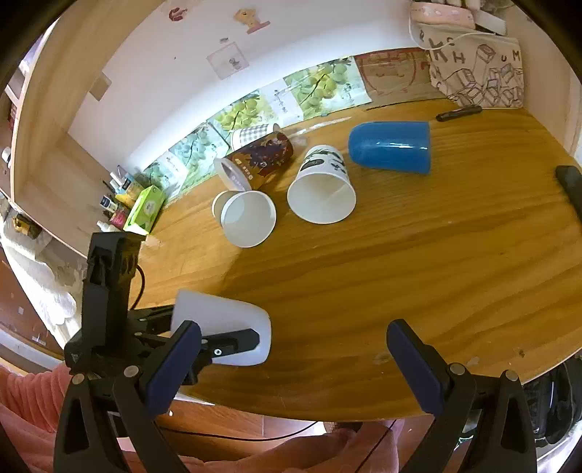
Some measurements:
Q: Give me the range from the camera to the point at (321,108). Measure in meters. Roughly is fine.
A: 0.41 meters
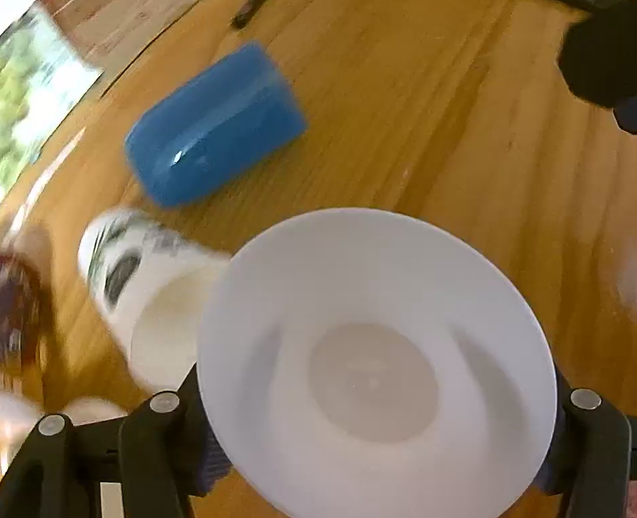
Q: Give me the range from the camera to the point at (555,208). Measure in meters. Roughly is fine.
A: 0.20 meters
